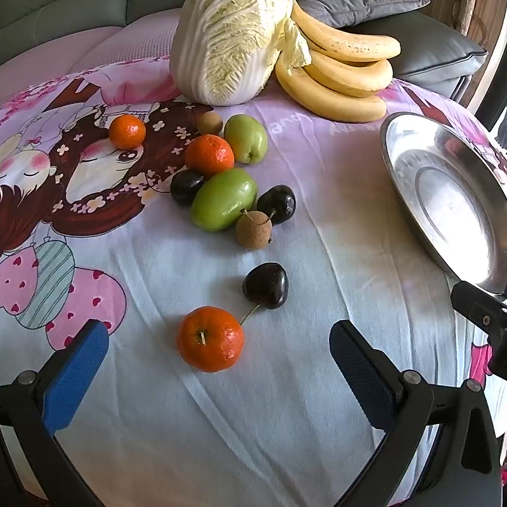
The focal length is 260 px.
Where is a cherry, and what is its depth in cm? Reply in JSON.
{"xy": [265, 279], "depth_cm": 15.4}
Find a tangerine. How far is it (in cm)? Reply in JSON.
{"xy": [210, 338], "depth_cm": 13.1}
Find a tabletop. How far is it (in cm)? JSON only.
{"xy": [304, 422], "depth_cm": 12.5}
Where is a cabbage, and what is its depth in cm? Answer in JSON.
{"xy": [234, 30], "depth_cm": 16.9}
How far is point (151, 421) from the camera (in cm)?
12.9
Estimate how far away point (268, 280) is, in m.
0.154
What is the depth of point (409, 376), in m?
0.060
